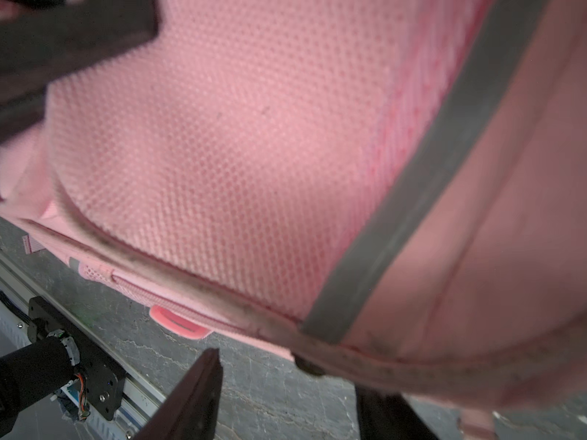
The spot at pixel (156,202) closer than 20 cm to the lens? Answer yes or no. Answer: yes
The spot at pixel (240,129) closer than 10 cm to the lens? Answer yes or no. Answer: yes
The spot at pixel (254,418) closer than 30 cm to the lens? Answer yes or no. Answer: yes
The spot at pixel (204,140) closer than 3.7 cm to the lens? Answer yes or no. Answer: no
